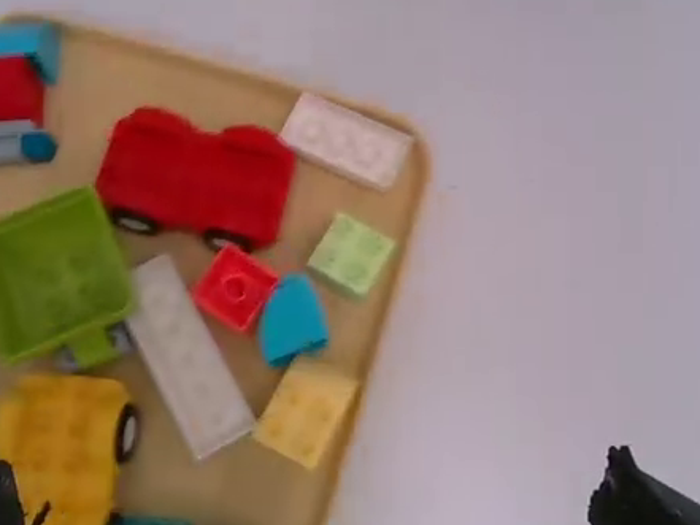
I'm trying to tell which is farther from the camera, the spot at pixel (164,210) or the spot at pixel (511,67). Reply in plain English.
Of the spot at pixel (164,210) and the spot at pixel (511,67), the more distant from the viewpoint is the spot at pixel (511,67).

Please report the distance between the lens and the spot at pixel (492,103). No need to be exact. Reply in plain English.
The range from the camera to the spot at pixel (492,103) is 36 cm.

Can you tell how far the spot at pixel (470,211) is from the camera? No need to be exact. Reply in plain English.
The distance between the lens and the spot at pixel (470,211) is 34 cm.

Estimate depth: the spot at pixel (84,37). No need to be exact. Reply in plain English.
The distance between the lens and the spot at pixel (84,37) is 35 cm.

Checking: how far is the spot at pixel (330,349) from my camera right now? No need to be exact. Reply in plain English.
Measured from the camera, the spot at pixel (330,349) is 31 cm away.

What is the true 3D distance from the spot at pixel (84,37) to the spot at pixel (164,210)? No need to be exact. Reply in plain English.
A straight line from the spot at pixel (84,37) to the spot at pixel (164,210) would be 13 cm long.

